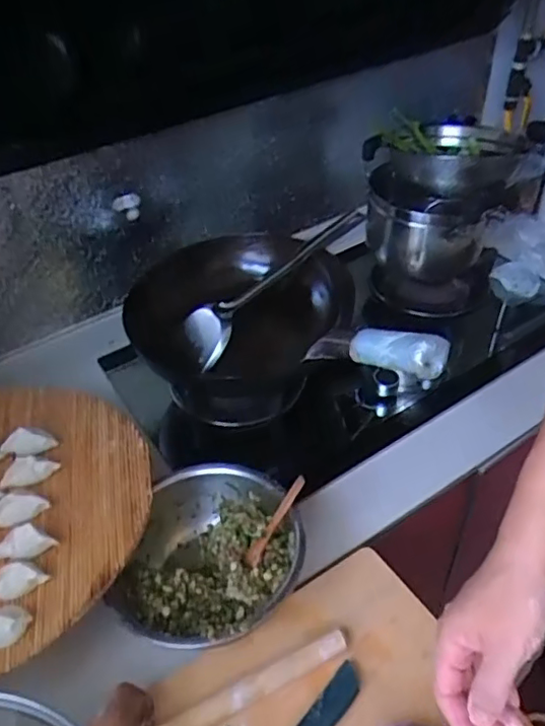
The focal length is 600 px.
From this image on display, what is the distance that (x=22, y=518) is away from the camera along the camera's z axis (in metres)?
0.64

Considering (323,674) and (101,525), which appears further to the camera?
(101,525)

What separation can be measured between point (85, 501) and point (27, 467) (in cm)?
7.6

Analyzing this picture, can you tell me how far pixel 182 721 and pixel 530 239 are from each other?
0.95 metres

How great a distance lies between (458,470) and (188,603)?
38.6cm

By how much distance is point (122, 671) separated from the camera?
63.1cm

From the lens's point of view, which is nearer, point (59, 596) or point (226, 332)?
point (59, 596)

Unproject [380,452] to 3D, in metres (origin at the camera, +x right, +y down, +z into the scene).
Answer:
(0.145, 0.121, 0.805)

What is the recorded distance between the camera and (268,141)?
0.97 meters

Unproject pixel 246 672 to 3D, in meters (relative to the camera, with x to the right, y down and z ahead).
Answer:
(-0.026, 0.303, 0.582)

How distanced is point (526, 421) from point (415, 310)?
10.87 inches

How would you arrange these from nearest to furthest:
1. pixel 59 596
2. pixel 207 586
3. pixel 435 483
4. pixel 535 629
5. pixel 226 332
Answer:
1. pixel 535 629
2. pixel 59 596
3. pixel 207 586
4. pixel 435 483
5. pixel 226 332

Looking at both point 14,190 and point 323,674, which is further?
point 14,190

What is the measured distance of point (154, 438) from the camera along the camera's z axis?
1093 mm

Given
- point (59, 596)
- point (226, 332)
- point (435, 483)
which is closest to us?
point (59, 596)

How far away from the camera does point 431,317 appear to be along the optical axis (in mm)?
1031

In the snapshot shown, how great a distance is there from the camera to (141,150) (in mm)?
855

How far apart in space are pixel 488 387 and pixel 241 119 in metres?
0.54

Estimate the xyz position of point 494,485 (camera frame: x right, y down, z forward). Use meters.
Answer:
(0.364, 0.200, 0.973)

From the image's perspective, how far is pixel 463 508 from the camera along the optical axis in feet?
3.22

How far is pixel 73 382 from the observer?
1.01 meters

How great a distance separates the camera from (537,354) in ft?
3.04

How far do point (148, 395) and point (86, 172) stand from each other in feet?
1.24
